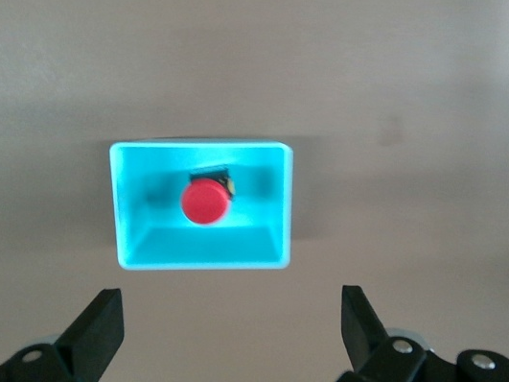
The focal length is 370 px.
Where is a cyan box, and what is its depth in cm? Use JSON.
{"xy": [157, 238], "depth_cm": 35.9}
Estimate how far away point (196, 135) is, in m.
0.367
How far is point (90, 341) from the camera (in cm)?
12.1
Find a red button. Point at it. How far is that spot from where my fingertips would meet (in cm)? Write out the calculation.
Where the fingertips would meet: at (234, 296), depth ≈ 16.4 cm
Red button: at (204, 202), depth ≈ 29.4 cm
Forward = object depth − fingertip depth = 29.4 − 16.4 = 13.0 cm
Right of the fingertips ≈ -3.2 cm
Down from the fingertips ≈ -2.6 cm
Total distance = √(forward² + right² + down²) = √(13.0² + (-3.2)² + (-2.6)²) = 13.6 cm
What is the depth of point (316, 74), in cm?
36.0
